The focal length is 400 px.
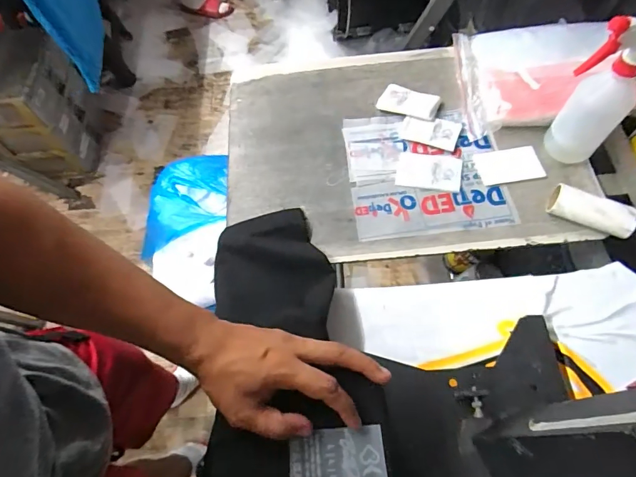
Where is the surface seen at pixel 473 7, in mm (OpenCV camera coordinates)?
(445, -660, 1151)

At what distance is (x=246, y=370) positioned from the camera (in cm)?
34.2

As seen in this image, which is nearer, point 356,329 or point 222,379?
point 222,379

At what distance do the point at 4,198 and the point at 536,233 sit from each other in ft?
2.006

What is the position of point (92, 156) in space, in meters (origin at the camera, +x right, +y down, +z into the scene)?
(-0.911, -0.332, 1.623)

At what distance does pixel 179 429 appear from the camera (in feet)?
3.993

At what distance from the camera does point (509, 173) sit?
0.613 m

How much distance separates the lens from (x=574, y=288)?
0.529 meters

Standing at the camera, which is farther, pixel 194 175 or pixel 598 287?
pixel 194 175

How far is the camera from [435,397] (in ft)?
1.504

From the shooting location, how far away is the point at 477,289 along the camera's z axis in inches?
21.17

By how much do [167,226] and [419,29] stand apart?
957mm

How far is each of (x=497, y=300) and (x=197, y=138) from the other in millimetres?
1552

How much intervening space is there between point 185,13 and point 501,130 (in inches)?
77.64

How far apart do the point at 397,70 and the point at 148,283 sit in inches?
22.82

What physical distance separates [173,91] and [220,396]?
1.822 metres

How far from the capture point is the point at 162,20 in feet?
6.575

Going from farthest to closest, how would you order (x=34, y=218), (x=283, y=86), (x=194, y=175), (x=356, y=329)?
(x=194, y=175) → (x=283, y=86) → (x=356, y=329) → (x=34, y=218)

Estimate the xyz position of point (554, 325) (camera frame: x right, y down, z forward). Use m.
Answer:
(0.299, 0.110, 0.508)

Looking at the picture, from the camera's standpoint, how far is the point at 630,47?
1.514 feet

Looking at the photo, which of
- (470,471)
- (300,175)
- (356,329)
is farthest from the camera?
(300,175)

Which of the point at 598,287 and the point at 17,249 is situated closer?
the point at 17,249

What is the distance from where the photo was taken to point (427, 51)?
0.739 meters
